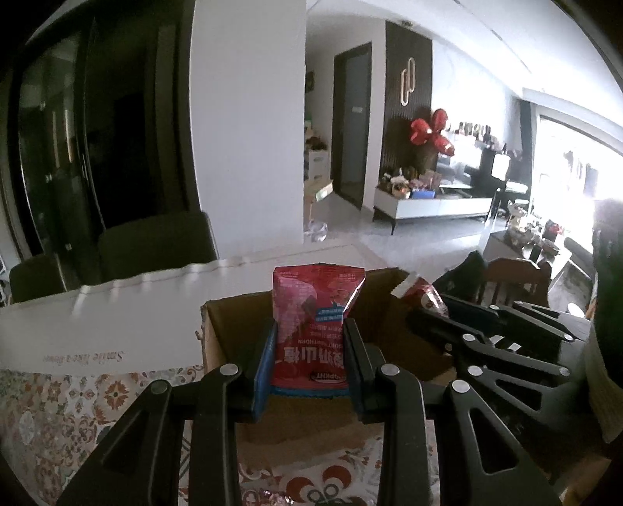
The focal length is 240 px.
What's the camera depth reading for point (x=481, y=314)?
I'd say 120mm.
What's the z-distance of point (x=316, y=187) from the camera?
Estimated at 1926mm.
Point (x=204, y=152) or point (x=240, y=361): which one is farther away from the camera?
Point (x=204, y=152) is deeper.
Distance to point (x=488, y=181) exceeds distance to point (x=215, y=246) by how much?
Around 2012mm deeper.
